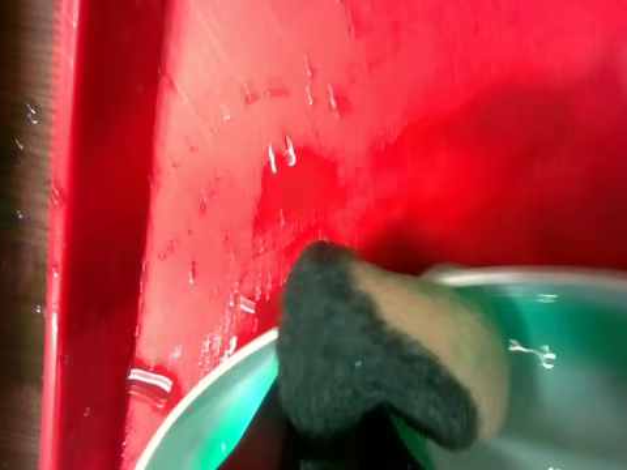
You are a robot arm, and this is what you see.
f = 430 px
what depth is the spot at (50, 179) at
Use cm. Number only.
10.7
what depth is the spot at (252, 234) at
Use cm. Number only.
9.7
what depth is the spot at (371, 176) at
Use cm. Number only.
8.9
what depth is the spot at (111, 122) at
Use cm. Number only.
8.8
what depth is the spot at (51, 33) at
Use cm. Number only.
9.8
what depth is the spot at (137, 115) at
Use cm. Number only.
9.1
